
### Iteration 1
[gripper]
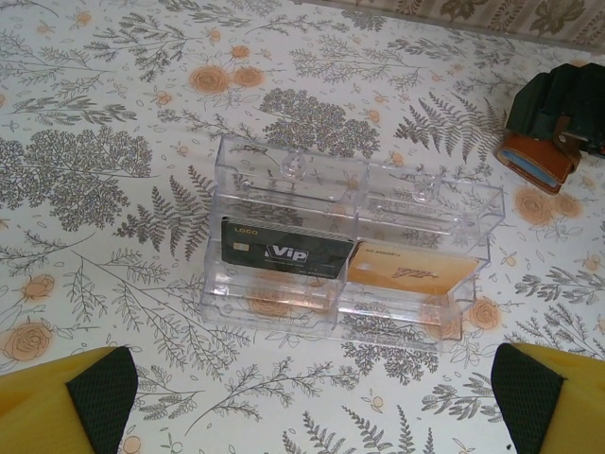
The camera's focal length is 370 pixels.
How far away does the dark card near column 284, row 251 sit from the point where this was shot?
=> Roughly 0.260 m
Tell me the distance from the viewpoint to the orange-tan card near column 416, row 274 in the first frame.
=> Roughly 0.272 m

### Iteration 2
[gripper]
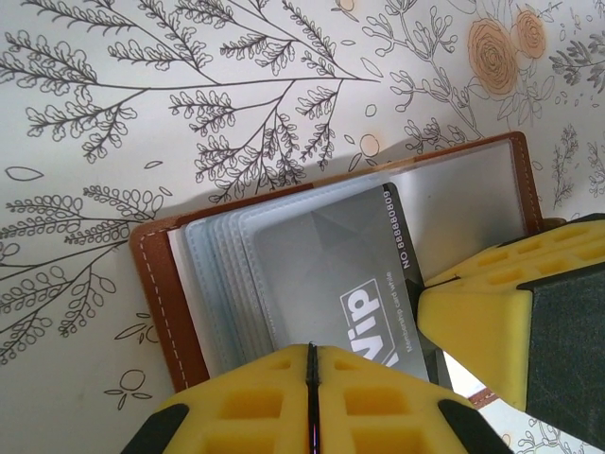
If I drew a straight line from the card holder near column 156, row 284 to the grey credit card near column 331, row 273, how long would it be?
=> Roughly 0.049 m
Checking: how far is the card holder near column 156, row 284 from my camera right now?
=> Roughly 0.095 m
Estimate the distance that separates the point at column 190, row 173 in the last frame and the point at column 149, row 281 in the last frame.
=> Roughly 0.033 m
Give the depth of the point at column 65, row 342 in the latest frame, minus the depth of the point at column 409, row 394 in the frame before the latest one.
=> -0.195 m
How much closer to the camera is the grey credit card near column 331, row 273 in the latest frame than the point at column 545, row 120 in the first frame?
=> 0.236 m
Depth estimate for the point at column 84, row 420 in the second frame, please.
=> Roughly 0.090 m
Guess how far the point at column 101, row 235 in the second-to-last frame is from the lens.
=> Roughly 0.299 m
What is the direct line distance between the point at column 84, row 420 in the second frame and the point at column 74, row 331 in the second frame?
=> Roughly 0.022 m
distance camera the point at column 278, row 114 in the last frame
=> Roughly 0.122 m
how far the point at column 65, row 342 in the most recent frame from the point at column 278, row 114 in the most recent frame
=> Roughly 0.089 m
